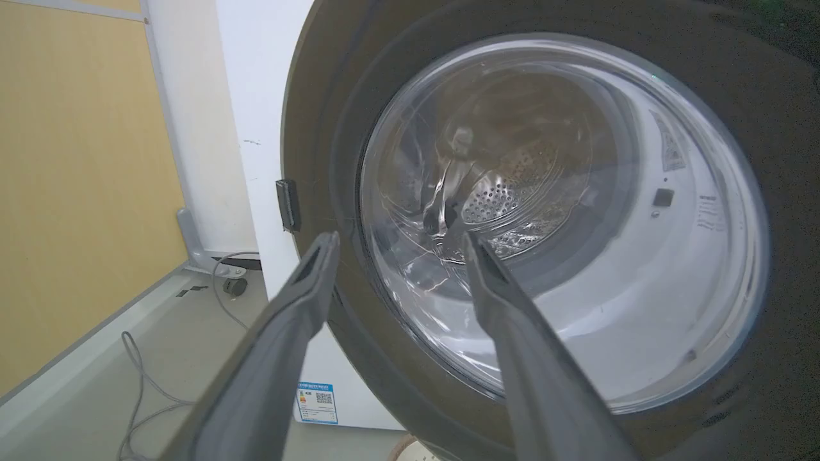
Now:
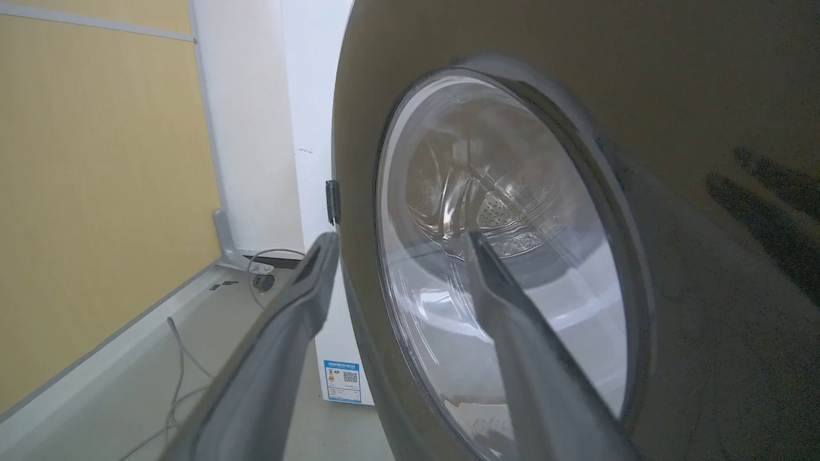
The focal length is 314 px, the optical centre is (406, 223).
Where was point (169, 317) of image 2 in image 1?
[126, 331]
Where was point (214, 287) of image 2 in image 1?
[181, 293]
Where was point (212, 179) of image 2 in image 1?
[173, 176]
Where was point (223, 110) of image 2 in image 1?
[182, 99]
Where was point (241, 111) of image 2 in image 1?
[202, 100]
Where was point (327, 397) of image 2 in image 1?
[299, 419]
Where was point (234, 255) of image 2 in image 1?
[203, 258]
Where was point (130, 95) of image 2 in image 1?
[68, 83]
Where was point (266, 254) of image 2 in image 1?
[239, 256]
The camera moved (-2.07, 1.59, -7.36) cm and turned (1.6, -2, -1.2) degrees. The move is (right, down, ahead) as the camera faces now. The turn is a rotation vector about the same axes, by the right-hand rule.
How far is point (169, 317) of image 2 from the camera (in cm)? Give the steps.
In image 1: (126, 331)
Lens distortion: too large to triangulate
Depth by eye ≈ 91.4 cm
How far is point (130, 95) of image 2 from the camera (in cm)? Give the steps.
In image 1: (68, 83)
Lens distortion: too large to triangulate
Depth by eye ≈ 72.2 cm
